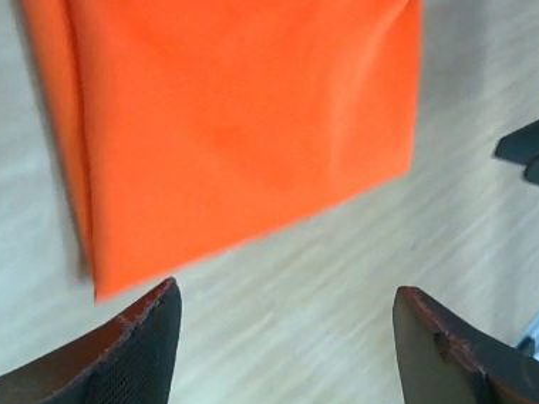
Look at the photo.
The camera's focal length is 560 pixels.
hmm, the orange t-shirt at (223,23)... left of my hand or right?
=> left
From the camera, how far is the orange t-shirt?
=> 0.226 m
